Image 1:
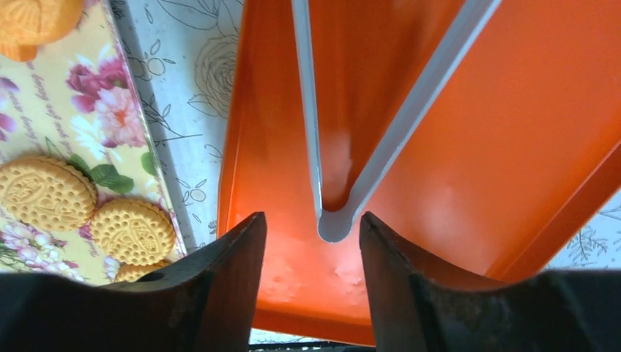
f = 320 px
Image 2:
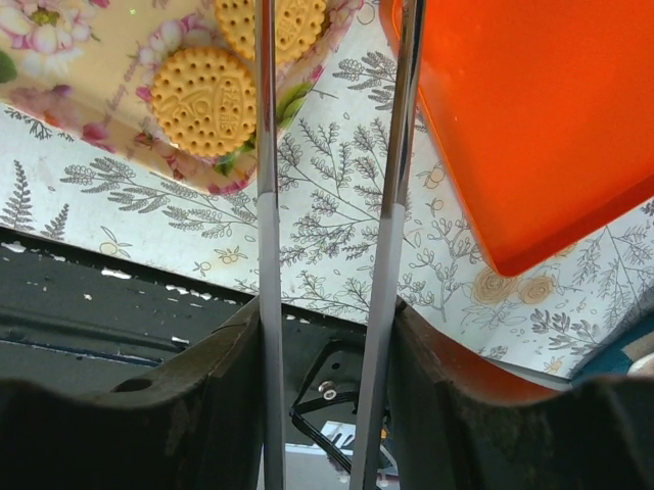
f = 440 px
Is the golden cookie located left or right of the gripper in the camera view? Left.
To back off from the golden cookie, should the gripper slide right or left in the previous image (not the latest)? Right.
